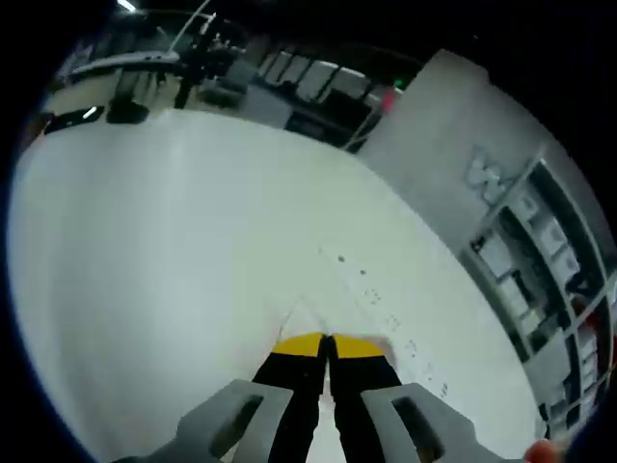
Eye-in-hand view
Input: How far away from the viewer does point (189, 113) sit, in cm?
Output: 34.1 centimetres
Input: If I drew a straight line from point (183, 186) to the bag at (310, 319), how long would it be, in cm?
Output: 20.4 centimetres
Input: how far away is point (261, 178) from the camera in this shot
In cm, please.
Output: 29.9 centimetres
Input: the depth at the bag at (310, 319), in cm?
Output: 17.5 centimetres
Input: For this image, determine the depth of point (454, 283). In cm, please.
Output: 46.3 centimetres
